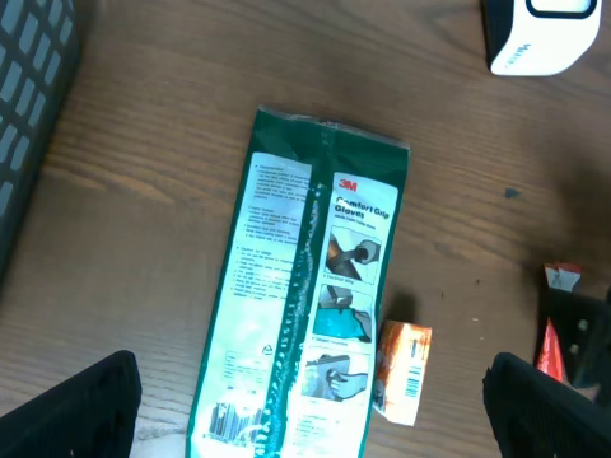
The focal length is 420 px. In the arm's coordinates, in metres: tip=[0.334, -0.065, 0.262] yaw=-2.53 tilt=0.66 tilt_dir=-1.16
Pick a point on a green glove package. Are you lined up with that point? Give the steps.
Green glove package: pixel (283, 398)
Going straight down, the gripper lands at: (262, 328)
Offset right in the picture ≈ 0.018 m
Offset up in the picture ≈ -0.051 m
Picture right, in the arm's axes = (cos(yaw), sin(yaw)) = (cos(-2.53), sin(-2.53)) = (-0.819, -0.574)
Picture up, in the arm's axes = (-sin(yaw), cos(yaw)) = (0.574, -0.819)
Move = offset right × picture right + offset up × picture up = 0.018 × (-0.819, -0.574) + (-0.051) × (0.574, -0.819) = (-0.044, 0.031) m
Target = tip + move = (0.334, -0.065) + (-0.044, 0.031) = (0.290, -0.034) m
Length of the move = √((-0.044)² + 0.031²) = 0.054 m
Lined up (within 0.02 m)? 0.054 ≥ 0.02, so no
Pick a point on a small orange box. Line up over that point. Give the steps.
Small orange box: pixel (404, 349)
Going straight down, the gripper lands at: (262, 328)
Offset right in the picture ≈ 0.110 m
Offset up in the picture ≈ -0.015 m
Picture right, in the arm's axes = (cos(yaw), sin(yaw)) = (cos(-2.53), sin(-2.53)) = (-0.819, -0.574)
Picture up, in the arm's axes = (-sin(yaw), cos(yaw)) = (0.574, -0.819)
Move = offset right × picture right + offset up × picture up = 0.110 × (-0.819, -0.574) + (-0.015) × (0.574, -0.819) = (-0.099, -0.051) m
Target = tip + move = (0.334, -0.065) + (-0.099, -0.051) = (0.235, -0.116) m
Length of the move = √((-0.099)² + (-0.051)²) = 0.111 m
Lined up to begin with (within 0.02 m)? 0.111 ≥ 0.02, so no
